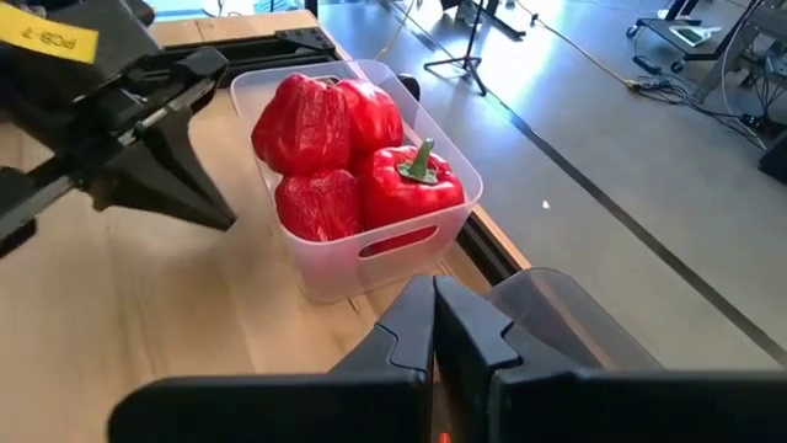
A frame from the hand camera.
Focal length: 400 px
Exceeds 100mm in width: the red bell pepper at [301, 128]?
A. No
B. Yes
A
